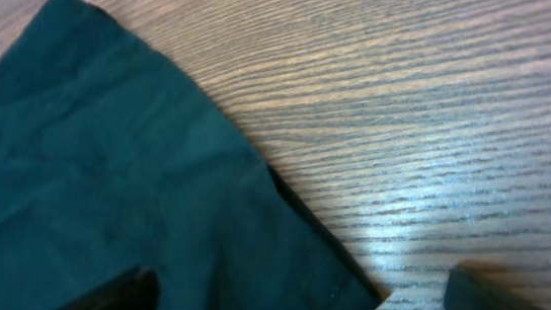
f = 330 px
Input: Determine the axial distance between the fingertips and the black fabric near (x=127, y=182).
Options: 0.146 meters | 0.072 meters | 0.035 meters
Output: 0.072 meters
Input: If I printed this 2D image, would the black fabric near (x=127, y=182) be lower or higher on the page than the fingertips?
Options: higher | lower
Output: higher
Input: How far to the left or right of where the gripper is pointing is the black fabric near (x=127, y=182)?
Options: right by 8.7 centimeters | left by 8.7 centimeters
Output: left by 8.7 centimeters
